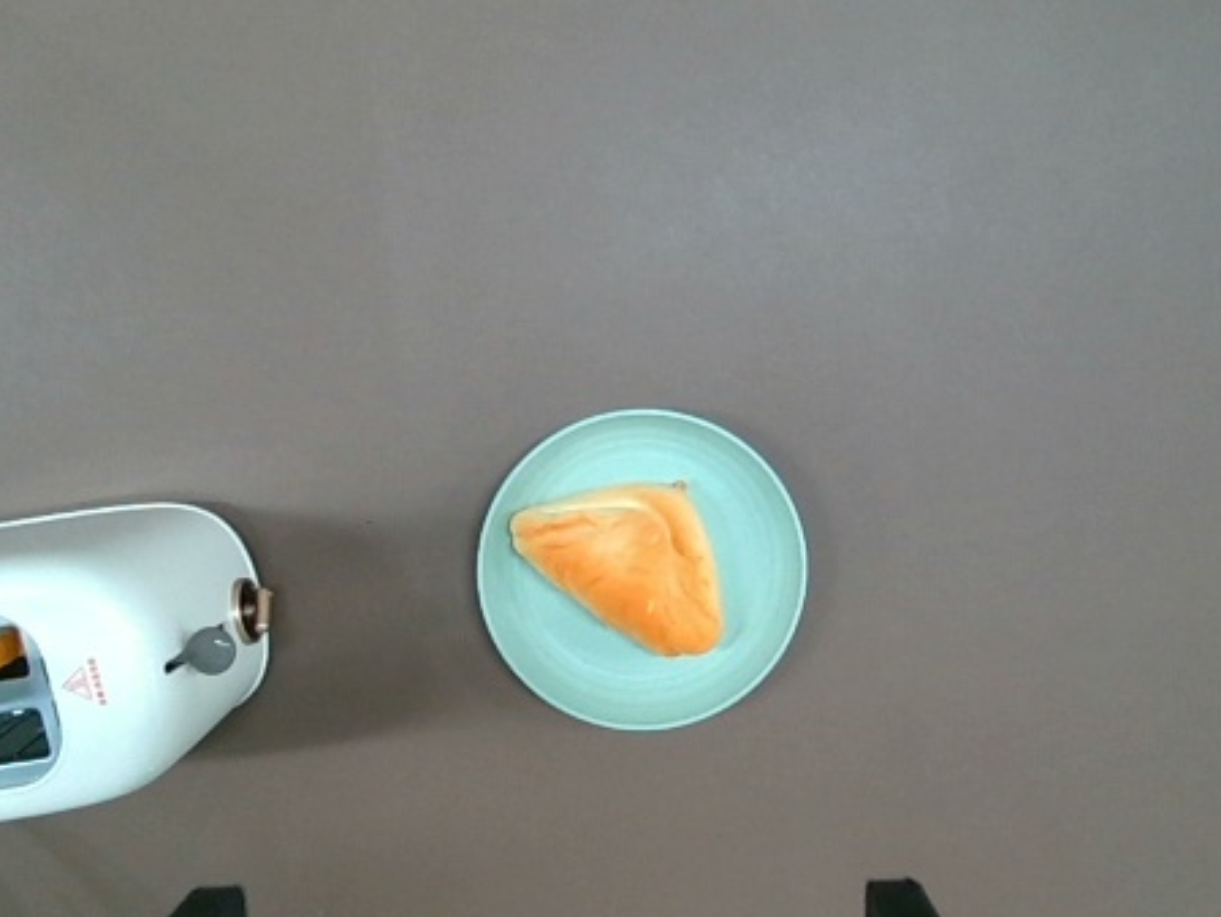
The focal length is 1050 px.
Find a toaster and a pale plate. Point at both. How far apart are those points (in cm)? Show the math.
Toaster: at (137, 606), depth ≈ 51.3 cm
Pale plate: at (571, 660), depth ≈ 66.2 cm
Offset in the image plane ≈ 21.1 cm
Depth offset = 66.2 − 51.3 = 14.9 cm
Distance = √(offset in the image plane² + depth offset²) = √(21.1² + 14.9²) = 25.8 cm
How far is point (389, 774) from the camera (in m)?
0.68
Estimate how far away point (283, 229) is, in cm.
62.1
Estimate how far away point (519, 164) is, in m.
0.62
